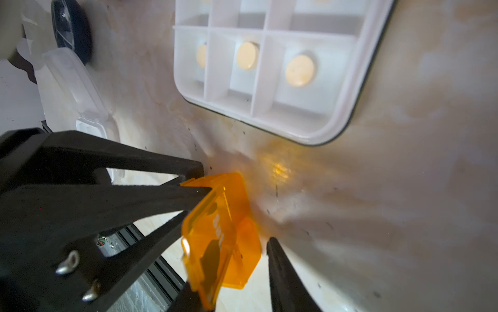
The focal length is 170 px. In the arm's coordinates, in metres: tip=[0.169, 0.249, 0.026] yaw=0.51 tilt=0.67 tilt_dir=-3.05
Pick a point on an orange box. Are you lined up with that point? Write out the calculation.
Orange box: at (215, 243)
Where the gripper would land, going straight down: (245, 252)
Offset right in the picture ~ -0.002 m
Offset up in the picture ~ 0.017 m
Picture right, in the arm's axes = (cos(yaw), sin(yaw)) = (cos(0.51), sin(0.51)) = (0.873, 0.488)
Picture up, in the arm's axes = (-sin(yaw), cos(yaw)) = (-0.488, 0.873)
Move = offset right * picture right + offset up * picture up = -0.002 * (0.873, 0.488) + 0.017 * (-0.488, 0.873) = (-0.010, 0.014) m
New position = tip + move = (0.169, 0.249) + (-0.010, 0.014) = (0.159, 0.263) m
Distance to move = sqrt((-0.010)**2 + 0.014**2) = 0.017 m
Lined up (within 0.02 m)? 0.017 < 0.02, so yes
